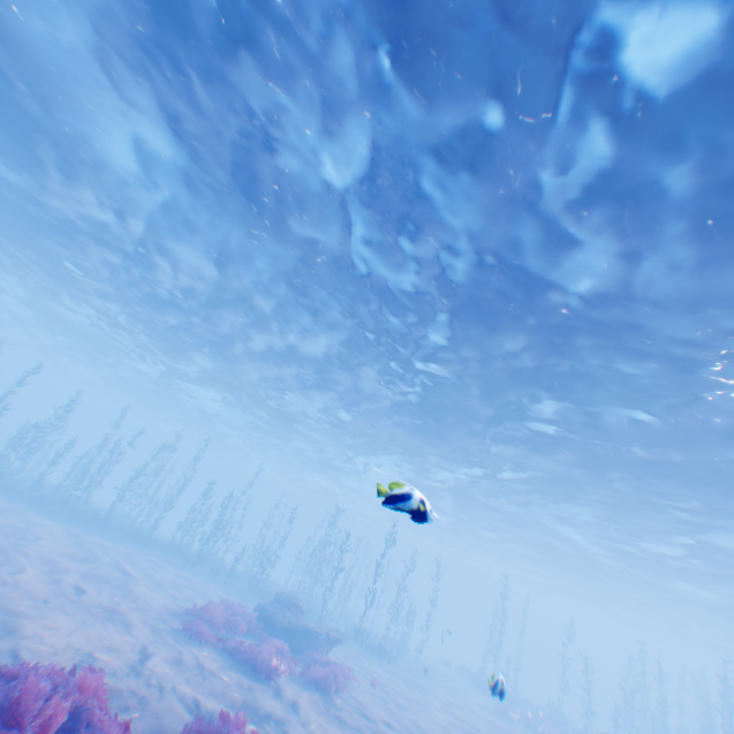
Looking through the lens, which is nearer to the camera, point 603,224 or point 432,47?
point 432,47

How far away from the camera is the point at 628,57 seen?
660cm

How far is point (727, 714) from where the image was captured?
25.3 metres

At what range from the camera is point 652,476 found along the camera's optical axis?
18.0 m

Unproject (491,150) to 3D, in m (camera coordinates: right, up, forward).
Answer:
(2.92, 5.10, 8.68)

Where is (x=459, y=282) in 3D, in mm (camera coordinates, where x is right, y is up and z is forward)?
(3093, 2826, 12401)

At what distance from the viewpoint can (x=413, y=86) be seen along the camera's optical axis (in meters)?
8.20

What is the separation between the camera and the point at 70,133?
13325 millimetres

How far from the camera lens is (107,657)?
27.4 ft

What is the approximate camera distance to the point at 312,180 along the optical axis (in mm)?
11184

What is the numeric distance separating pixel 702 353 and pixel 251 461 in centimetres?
5864

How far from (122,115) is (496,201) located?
473 inches

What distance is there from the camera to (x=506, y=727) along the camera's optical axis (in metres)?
19.7

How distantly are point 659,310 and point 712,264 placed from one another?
1.78 metres

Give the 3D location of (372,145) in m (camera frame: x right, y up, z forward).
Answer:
(0.15, 5.78, 9.63)

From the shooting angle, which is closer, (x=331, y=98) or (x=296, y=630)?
(x=331, y=98)

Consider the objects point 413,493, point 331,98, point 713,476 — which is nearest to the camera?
point 413,493

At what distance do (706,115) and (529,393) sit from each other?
36.0 feet

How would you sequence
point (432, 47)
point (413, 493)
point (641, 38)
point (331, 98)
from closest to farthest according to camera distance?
point (413, 493) → point (641, 38) → point (432, 47) → point (331, 98)

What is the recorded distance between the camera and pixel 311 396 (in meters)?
26.1

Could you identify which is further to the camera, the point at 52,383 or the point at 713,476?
the point at 52,383

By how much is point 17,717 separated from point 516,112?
1298cm

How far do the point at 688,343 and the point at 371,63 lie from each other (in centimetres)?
1164
